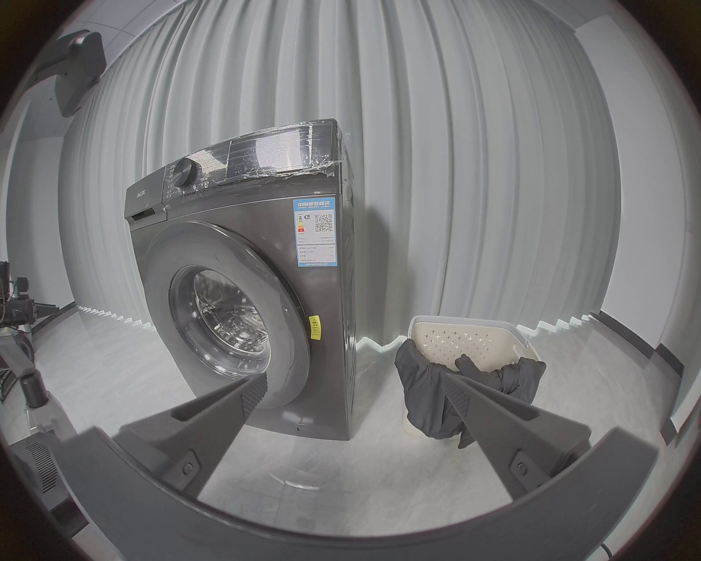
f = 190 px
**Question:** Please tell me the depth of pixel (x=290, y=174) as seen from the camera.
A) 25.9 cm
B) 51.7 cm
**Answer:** A

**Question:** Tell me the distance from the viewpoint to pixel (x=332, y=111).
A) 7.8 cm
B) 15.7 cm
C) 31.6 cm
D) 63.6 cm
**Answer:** D

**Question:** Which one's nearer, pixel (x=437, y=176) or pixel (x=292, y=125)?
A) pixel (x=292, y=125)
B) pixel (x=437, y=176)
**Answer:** A

